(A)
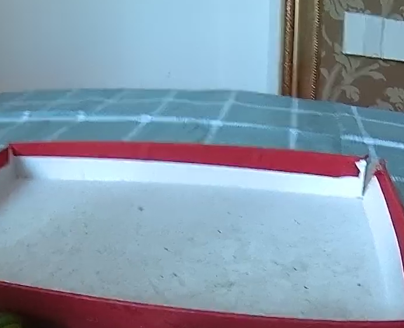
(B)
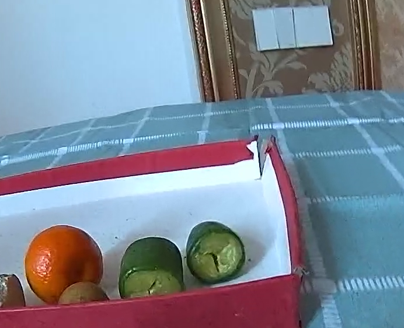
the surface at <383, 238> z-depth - 9.7 inches.
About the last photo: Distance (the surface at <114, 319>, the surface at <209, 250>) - 2.5 inches.
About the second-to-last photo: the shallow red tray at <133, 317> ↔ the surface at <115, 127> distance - 13.6 inches.
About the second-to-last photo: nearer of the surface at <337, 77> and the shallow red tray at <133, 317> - The shallow red tray at <133, 317>.
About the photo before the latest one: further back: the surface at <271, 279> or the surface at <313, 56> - The surface at <313, 56>.
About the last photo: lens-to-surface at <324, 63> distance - 35.0 inches.
